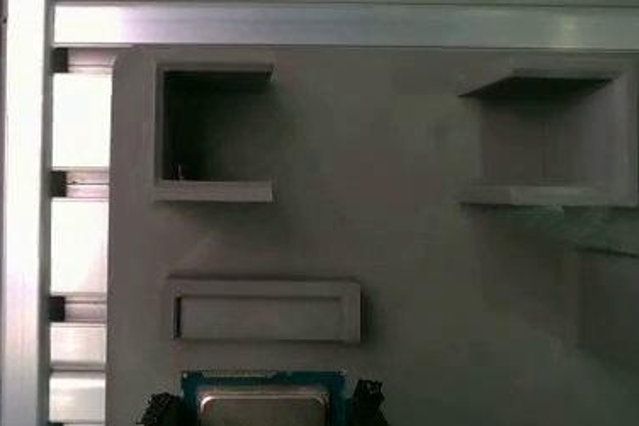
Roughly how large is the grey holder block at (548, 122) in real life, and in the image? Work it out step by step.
Real span ≈ 3.8 cm
Edge pixels: (548, 61), (548, 204)
Apparent span = 204 - 61 = 143 px
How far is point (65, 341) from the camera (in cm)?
21.8
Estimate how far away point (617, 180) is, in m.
0.17
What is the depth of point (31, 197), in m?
0.22
